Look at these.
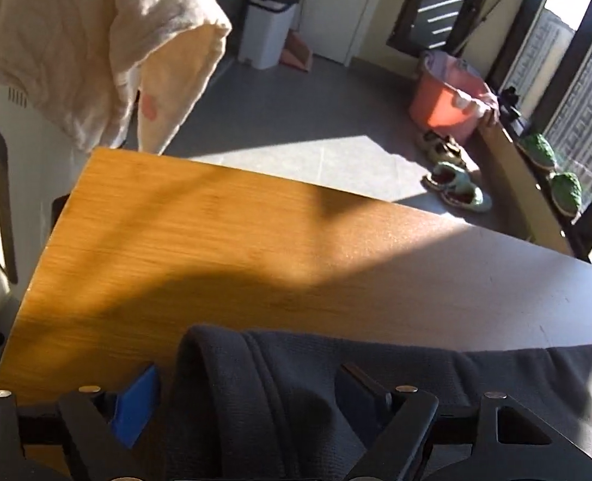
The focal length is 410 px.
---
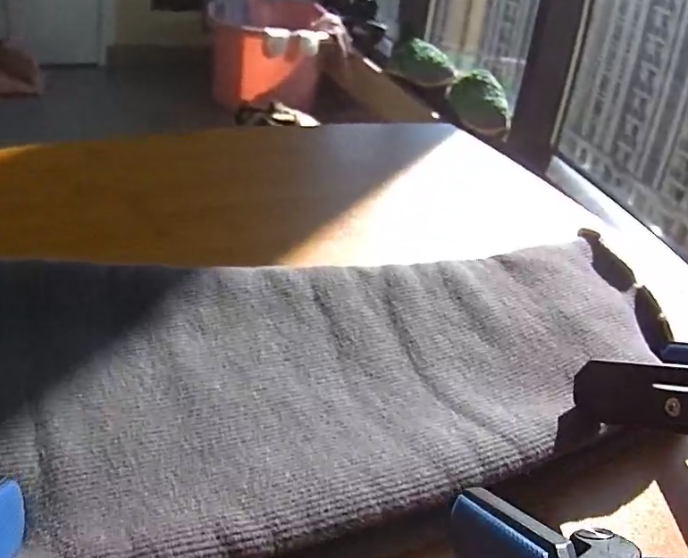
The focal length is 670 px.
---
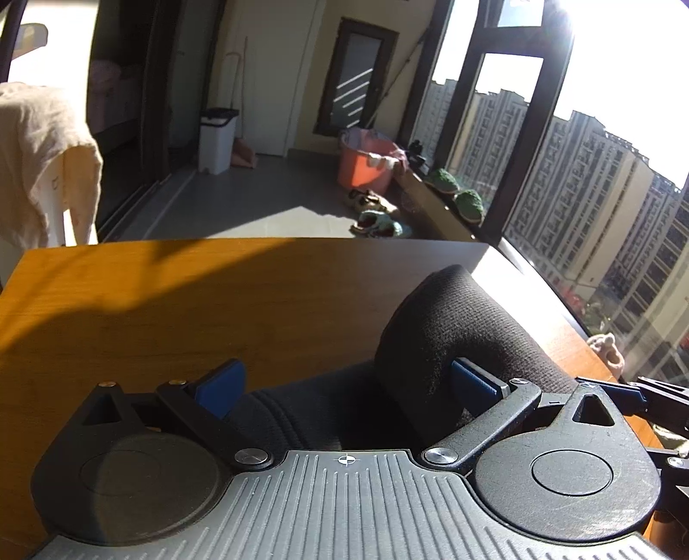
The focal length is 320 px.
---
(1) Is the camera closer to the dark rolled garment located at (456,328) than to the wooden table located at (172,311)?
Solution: Yes
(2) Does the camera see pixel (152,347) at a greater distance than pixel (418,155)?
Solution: No
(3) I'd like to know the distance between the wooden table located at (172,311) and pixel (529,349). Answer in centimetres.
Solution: 23.1 cm
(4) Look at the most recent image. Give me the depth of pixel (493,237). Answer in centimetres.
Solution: 132.3 cm
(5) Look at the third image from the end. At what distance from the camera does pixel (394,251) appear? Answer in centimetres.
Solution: 28.0 cm
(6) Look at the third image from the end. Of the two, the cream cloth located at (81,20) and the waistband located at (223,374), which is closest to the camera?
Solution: The waistband
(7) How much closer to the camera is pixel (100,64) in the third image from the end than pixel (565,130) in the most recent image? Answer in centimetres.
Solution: 72.3 cm
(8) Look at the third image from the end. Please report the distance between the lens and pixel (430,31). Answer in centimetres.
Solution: 214.8 cm
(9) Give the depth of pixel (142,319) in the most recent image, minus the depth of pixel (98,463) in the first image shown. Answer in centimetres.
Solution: 13.8 cm
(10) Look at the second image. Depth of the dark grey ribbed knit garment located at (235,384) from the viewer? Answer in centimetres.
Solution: 17.6 cm
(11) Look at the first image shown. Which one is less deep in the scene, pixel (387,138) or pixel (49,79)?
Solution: Pixel (49,79)
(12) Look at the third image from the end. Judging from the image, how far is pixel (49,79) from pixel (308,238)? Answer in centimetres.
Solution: 21.6 cm
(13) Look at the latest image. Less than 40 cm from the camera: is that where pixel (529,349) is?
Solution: Yes
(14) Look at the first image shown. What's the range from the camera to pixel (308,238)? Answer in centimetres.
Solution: 26.1 cm
